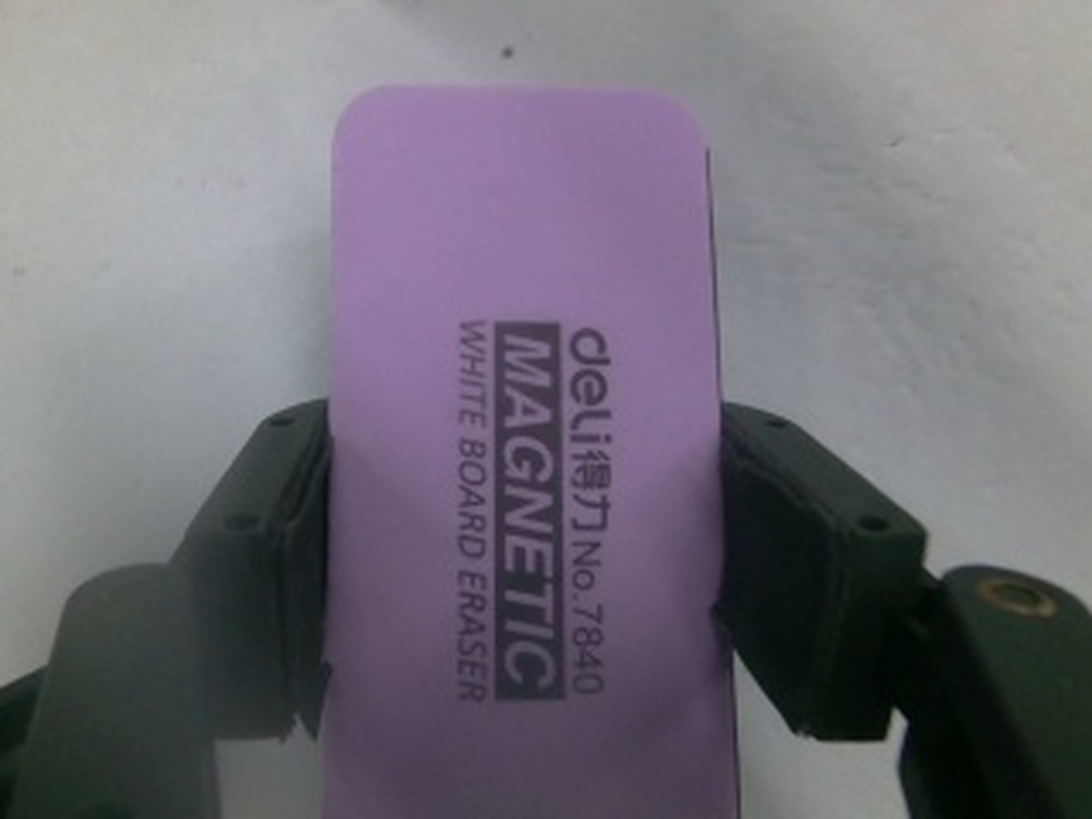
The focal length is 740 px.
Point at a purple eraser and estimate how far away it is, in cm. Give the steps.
Pixel: (530, 656)
Endpoints: (336, 453), (714, 453)
Size in the image = 714 - 336 = 378 px
True size ~ 4.5 cm
Distance from the camera = focal length * true size / size in the image = 740 * 4.5 / 378 = 8.8 cm
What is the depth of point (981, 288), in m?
0.138
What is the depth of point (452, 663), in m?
0.085
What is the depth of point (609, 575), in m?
0.086
